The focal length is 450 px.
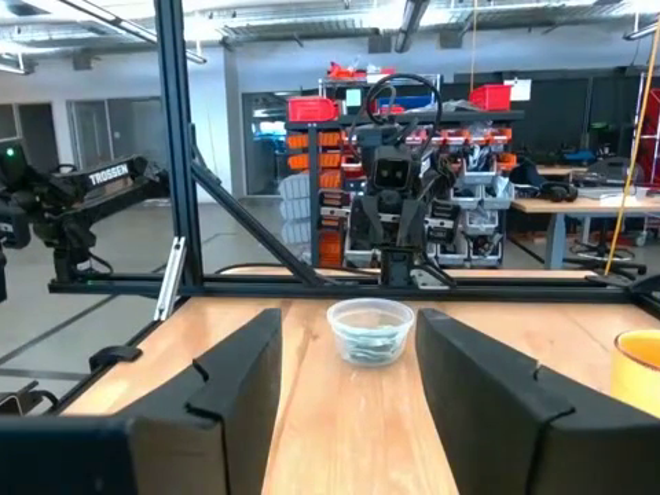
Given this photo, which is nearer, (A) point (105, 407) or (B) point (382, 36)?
(A) point (105, 407)

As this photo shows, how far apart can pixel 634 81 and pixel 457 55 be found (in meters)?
1.74

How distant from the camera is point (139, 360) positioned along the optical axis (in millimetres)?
536

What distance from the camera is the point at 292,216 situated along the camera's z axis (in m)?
2.85

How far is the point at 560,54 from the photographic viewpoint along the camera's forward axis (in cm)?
502.2

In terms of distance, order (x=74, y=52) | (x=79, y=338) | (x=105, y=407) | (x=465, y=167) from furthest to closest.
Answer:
(x=74, y=52)
(x=79, y=338)
(x=465, y=167)
(x=105, y=407)

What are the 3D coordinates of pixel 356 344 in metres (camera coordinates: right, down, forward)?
(0.029, 0.109, 0.501)

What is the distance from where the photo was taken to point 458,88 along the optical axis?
16.769 feet

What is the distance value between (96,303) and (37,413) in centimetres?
306.3

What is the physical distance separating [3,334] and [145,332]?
9.073ft

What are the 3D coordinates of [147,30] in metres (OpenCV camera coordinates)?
(-1.996, -2.367, 4.729)

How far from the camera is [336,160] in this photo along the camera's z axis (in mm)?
2571

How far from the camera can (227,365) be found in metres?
0.07

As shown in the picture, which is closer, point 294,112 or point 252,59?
point 294,112

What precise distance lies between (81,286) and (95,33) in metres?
5.23

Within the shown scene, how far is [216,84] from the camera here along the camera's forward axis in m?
5.20

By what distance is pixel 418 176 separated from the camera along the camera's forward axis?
0.60 meters
